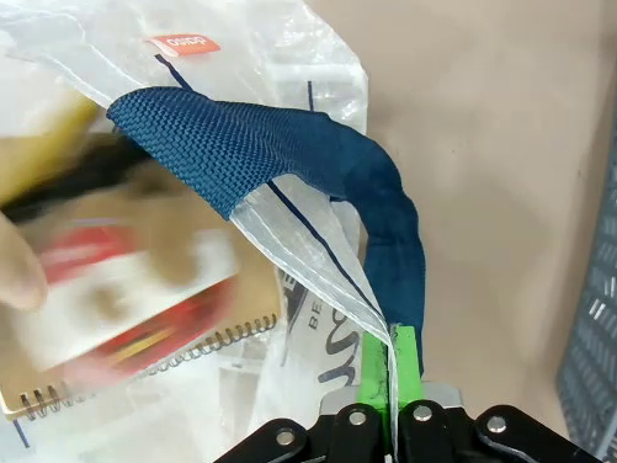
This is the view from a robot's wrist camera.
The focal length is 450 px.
Query: Let me know the depth of the surface at <532, 116>. In mm, please. Roughly is fine. Format: JSON
Result: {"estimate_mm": 212}
Query: depth of the surface at <373, 12>
In mm, please. Roughly is fine. Format: JSON
Result: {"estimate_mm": 233}
Query: The surface at <616, 413> or the surface at <494, 387>: which one is nearer the camera? Format: JSON
Result: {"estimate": "surface at <616, 413>"}
Query: How far is the surface at <532, 116> to the surface at <373, 12> (mm)? Roughly is fine. Format: JSON
Result: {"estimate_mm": 104}
Query: Is the gap between the camera and the surface at <489, 182> smaller than 90 mm? Format: JSON
Result: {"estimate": false}
Query: What's the distance to the surface at <505, 271> from the camera position (mm)? Roughly is fine. Format: JSON
Result: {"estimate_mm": 222}
Query: Compute the depth of the surface at <574, 366> in camera coordinates. In mm, please. Roughly is fine. Format: JSON
Result: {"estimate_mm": 192}
